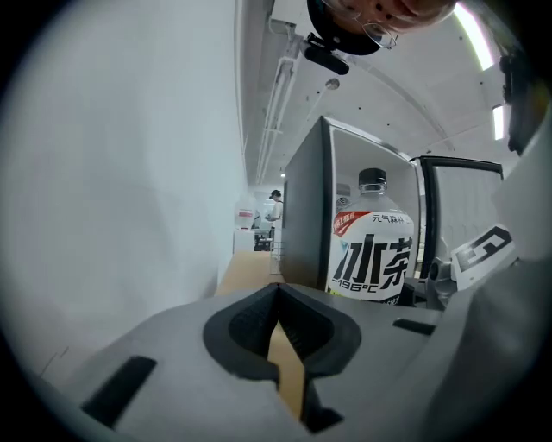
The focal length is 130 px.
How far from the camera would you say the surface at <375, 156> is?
Estimated at 0.328 m.
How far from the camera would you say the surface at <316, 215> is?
Estimated at 0.267 m.
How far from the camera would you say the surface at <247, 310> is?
Estimated at 0.064 m.
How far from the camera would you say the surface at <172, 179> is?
Estimated at 0.331 m.
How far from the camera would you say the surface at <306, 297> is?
Estimated at 0.076 m.
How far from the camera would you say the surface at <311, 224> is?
Estimated at 0.289 m.
